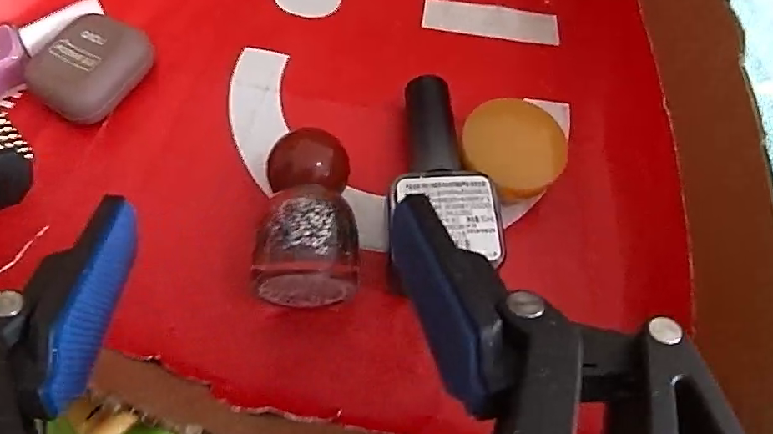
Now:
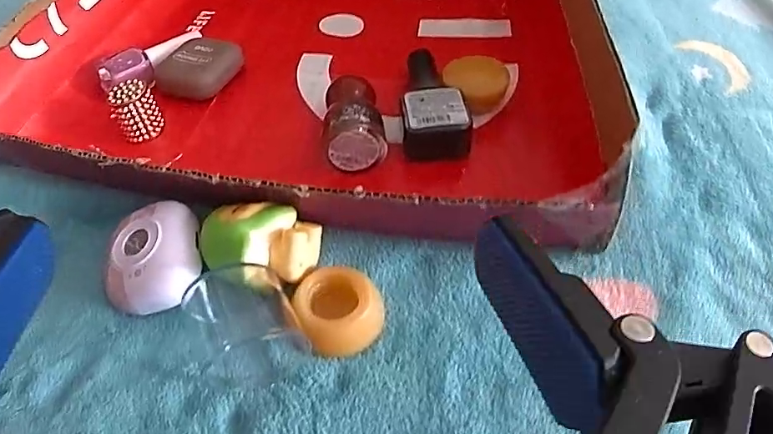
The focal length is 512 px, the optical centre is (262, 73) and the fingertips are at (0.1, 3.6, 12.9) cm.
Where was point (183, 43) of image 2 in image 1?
[72, 21]
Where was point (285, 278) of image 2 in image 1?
out of view
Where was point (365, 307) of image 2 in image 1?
out of view
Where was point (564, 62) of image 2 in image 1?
[642, 113]
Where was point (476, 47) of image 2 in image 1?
[508, 67]
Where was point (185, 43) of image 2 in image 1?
[75, 22]
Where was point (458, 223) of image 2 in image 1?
out of view
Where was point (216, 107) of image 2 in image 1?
[105, 137]
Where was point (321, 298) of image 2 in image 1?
out of view
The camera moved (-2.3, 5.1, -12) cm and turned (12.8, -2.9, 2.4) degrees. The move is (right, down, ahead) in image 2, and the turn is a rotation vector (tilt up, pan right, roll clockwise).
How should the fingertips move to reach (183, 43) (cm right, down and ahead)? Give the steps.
Match in image 1: (72, 21)
Lens distortion: small
With the camera's turn undone = (72, 21) rotated by (-12.8, 2.9, -2.4) degrees = (101, 143)
Disparity in y = 143 - 43 = 100 px
Pixels from centre = 143 - 73 = 70 px
Depth = (focal length * move down - pixels from centre * move ahead) / disparity = (512 * 5.1 - 70 * (-12)) / 100 = (2611.2 - (-840)) / 100 = 3451.2 / 100 = 34.5 cm
Right of the camera = (x - centre x) * depth / focal length = (183 - 262) * 34.5 / 512 = -5.3 cm
Down from the camera = (y - centre y) * depth / focal length = (43 - 73) * 34.5 / 512 = -2.0 cm
Offset = (right, down, depth) - fingertips = (-5.3, -2.0, 34.5) - (0.1, 3.6, 12.9) = (-5.4, -5.6, 21.6) cm
Between the fingers? no
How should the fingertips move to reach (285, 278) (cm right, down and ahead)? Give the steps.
Match in image 1: out of view, so can't triangulate
Depth by eye ≈ 18.6 cm
Right of the camera ≈ 0.9 cm
Down from the camera ≈ 7.9 cm
Offset = (right, down, depth) - fingertips = (0.9, 7.9, 18.6) - (0.1, 3.6, 12.9) = (0.8, 4.3, 5.7) cm
Between the fingers? no
